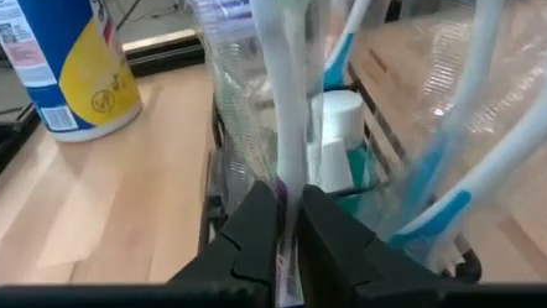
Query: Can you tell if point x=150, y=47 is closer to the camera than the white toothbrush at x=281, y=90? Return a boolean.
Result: false
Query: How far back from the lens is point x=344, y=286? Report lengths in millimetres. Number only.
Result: 64
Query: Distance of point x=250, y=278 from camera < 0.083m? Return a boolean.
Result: true
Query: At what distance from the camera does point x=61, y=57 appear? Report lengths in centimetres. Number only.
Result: 43.1
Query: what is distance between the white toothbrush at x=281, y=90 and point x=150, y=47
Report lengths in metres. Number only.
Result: 0.628
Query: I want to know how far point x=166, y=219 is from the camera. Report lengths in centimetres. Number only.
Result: 34.8
